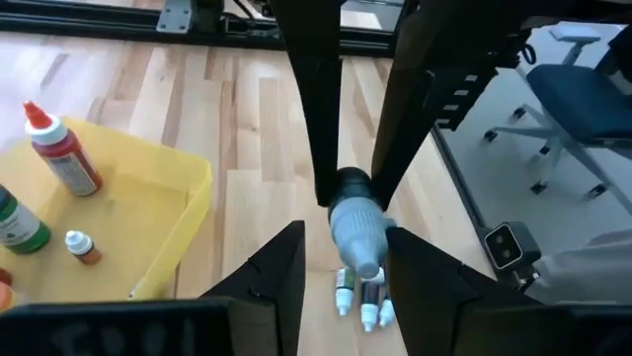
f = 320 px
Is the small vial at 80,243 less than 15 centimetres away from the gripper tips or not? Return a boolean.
False
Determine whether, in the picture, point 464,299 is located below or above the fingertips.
Below
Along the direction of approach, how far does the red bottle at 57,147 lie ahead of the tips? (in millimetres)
196 millimetres
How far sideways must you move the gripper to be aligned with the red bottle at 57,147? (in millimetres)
259 millimetres to the left
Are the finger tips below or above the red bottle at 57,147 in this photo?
Below
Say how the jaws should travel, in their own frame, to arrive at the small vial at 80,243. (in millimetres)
229 millimetres to the left, then 98 millimetres down, then 156 millimetres forward
